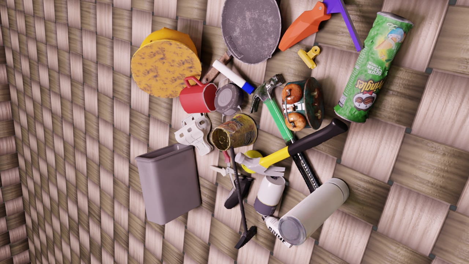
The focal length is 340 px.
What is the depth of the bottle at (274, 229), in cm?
96.8
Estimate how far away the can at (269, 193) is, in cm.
94.5
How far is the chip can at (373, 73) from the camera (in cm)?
69.7
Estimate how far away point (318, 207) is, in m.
0.726
